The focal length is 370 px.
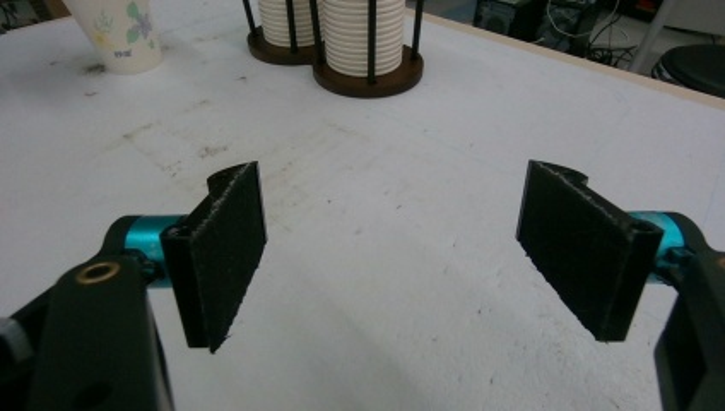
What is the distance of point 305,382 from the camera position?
16.1 cm

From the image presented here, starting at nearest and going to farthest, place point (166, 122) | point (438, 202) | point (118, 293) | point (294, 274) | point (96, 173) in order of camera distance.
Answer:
point (118, 293) < point (294, 274) < point (438, 202) < point (96, 173) < point (166, 122)

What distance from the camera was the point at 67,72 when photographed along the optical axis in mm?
370

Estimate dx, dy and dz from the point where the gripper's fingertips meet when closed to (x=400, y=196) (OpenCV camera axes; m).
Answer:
(0.016, -0.012, 0.130)

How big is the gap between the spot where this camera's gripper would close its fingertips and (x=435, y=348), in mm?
87

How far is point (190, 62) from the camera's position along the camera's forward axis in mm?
385

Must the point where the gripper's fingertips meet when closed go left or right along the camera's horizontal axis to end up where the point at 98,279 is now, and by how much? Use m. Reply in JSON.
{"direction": "left", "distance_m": 0.056}

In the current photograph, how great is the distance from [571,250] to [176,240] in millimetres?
88

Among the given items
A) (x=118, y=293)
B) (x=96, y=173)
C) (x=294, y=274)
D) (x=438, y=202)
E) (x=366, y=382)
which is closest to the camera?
(x=118, y=293)

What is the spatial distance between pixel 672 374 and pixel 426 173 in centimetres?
19.8

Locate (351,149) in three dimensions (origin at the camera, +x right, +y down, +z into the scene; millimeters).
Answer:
(-8, -41, 278)

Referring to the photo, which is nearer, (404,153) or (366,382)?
(366,382)

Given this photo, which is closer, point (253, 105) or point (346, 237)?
point (346, 237)

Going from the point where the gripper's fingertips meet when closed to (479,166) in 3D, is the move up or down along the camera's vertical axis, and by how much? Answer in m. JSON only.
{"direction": "up", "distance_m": 0.033}

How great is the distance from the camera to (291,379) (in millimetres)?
162

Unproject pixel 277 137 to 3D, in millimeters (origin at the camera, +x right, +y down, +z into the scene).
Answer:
(-65, -52, 288)

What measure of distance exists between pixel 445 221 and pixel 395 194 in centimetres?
3.8

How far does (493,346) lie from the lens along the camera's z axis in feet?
0.562

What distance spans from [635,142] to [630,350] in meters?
0.182

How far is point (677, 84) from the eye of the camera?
844mm

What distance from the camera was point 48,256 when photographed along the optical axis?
210 mm

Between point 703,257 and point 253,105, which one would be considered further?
point 253,105

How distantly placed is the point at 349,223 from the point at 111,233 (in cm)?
15.1

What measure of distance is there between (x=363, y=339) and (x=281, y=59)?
30.0 cm

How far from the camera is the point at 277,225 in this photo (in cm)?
22.5

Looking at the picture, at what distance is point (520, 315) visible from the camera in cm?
18.2

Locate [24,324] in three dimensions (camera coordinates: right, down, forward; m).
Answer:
(-0.057, 0.020, 0.063)
